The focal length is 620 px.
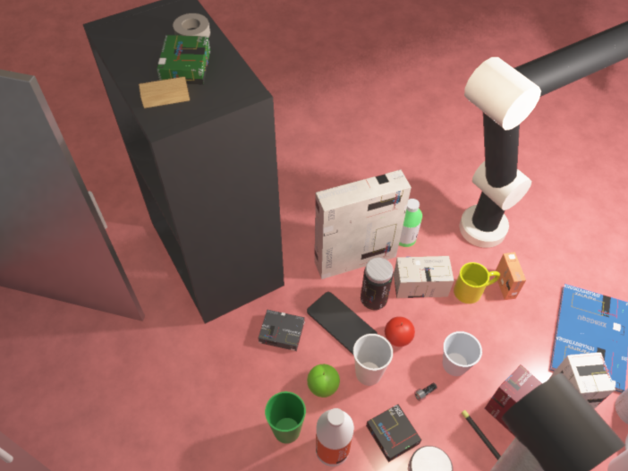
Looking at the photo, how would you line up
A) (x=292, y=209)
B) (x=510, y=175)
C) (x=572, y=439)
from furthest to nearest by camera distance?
(x=292, y=209), (x=510, y=175), (x=572, y=439)

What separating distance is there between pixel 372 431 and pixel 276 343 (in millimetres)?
280

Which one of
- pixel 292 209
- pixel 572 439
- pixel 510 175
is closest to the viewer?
pixel 572 439

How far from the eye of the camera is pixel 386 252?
1477 millimetres

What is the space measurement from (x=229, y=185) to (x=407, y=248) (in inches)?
23.38

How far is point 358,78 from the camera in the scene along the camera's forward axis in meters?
1.89

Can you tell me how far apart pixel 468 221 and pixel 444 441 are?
547mm

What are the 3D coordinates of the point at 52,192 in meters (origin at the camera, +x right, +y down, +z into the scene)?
(-0.446, -0.072, 1.053)

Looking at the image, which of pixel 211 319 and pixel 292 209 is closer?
pixel 211 319

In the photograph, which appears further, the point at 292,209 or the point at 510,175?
the point at 292,209

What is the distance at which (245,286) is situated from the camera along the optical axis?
1377mm

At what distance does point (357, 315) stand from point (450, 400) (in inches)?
10.81

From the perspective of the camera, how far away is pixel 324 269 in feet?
4.73

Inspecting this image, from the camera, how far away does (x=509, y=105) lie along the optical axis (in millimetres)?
1056

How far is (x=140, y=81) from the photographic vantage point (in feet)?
3.30

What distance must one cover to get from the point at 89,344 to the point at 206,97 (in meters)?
0.69

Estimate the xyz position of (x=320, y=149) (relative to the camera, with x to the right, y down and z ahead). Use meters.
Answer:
(0.019, -0.240, 1.722)

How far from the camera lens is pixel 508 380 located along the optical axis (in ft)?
3.95

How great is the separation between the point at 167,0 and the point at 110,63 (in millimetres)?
188

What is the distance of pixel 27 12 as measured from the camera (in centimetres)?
206.7

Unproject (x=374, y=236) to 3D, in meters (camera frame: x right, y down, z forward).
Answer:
(0.137, 0.003, 1.404)

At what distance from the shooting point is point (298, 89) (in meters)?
1.86
